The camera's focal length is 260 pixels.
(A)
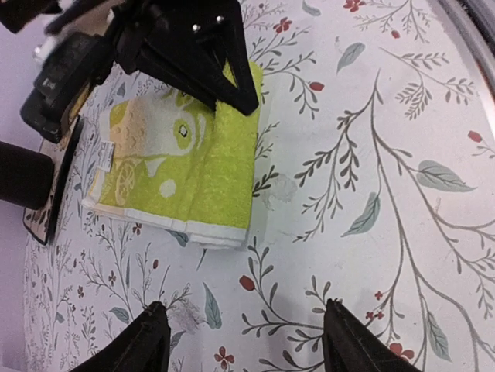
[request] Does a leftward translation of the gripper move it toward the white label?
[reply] Yes
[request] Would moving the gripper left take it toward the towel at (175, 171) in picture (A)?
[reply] Yes
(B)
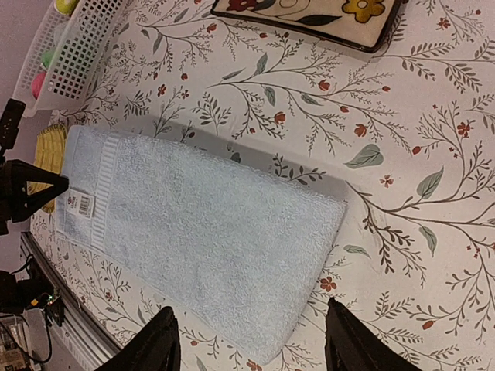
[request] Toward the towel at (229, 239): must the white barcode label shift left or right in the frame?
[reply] right
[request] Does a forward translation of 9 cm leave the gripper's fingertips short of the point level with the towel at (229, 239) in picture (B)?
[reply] Yes
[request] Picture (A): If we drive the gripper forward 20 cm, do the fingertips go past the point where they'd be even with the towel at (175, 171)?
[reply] Yes
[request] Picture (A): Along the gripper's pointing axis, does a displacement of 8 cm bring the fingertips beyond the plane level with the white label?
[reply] No
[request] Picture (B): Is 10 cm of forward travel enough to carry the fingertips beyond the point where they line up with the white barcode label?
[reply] No
